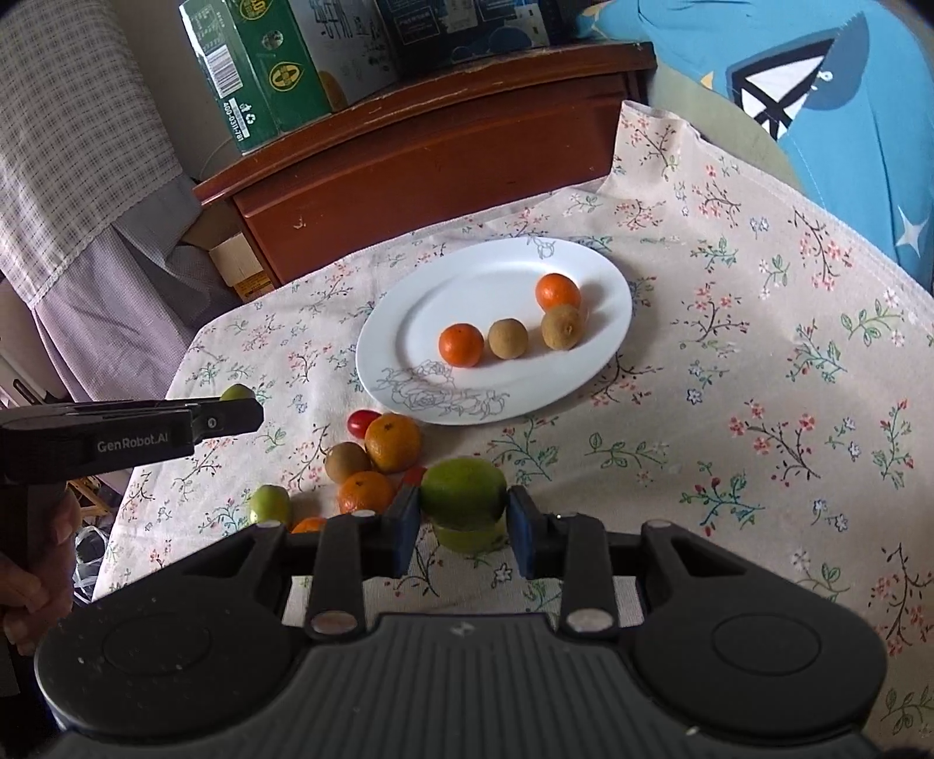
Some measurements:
How wide must the gripper open to fit around the brown kiwi located at (562, 325)?
A: 2.7 centimetres
B: 4.5 centimetres
Answer: A: 2.7 centimetres
What depth does the camera see the rounder green fruit located at (462, 494) at?
A: 47.1 centimetres
B: 25.5 centimetres
C: 87.1 centimetres
D: 13.8 centimetres
Answer: D: 13.8 centimetres
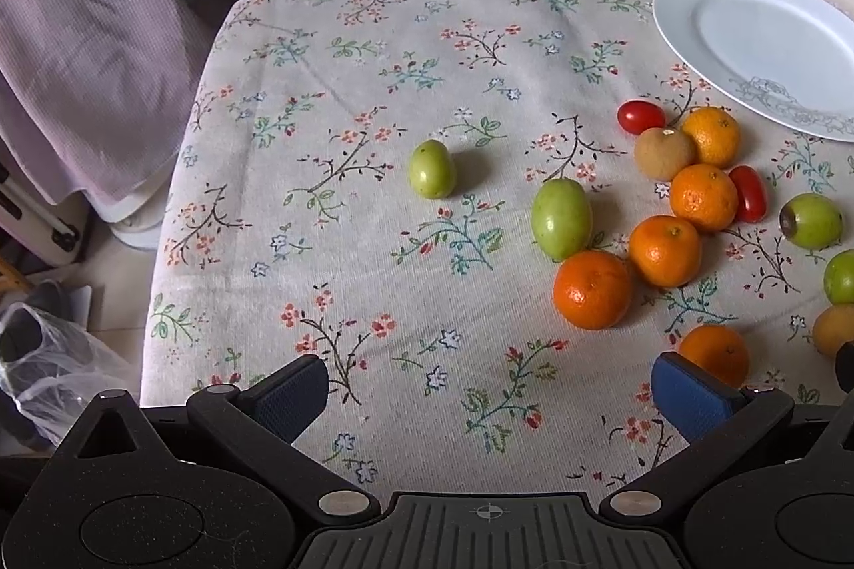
How wide must the gripper open to fit around the orange located at (591, 288)?
A: 0.7 centimetres
B: 3.1 centimetres
C: 1.5 centimetres
D: 0.3 centimetres
Answer: B: 3.1 centimetres
What depth does the camera see the green fruit located at (562, 218) at?
A: 51.9 centimetres
B: 13.4 centimetres
C: 21.0 centimetres
D: 33.0 centimetres
Answer: C: 21.0 centimetres
